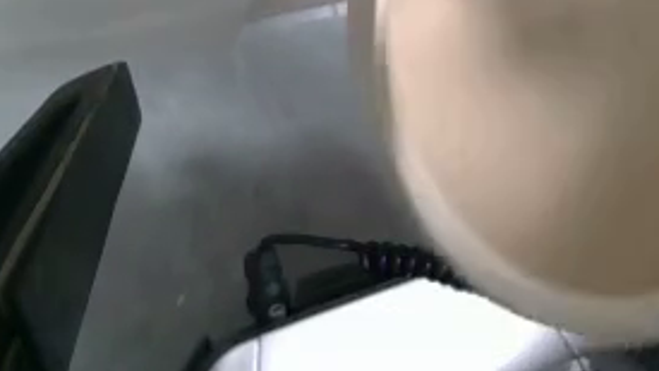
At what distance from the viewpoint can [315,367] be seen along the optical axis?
49.8 cm

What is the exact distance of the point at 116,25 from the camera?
56.1cm

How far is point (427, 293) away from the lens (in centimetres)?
51.6

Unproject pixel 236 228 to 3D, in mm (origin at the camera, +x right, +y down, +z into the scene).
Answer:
(-86, 39, 742)

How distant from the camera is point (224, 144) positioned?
2.428 ft

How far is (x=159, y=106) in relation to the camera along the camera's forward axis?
2.359ft

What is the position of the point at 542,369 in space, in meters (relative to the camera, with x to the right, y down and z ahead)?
(0.148, 0.127, 0.544)

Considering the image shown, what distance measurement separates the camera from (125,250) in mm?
713

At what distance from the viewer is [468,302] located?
1.719ft

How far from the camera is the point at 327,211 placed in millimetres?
767

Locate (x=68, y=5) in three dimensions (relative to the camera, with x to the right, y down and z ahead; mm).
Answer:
(-163, -113, 490)

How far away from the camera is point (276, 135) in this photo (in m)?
0.754
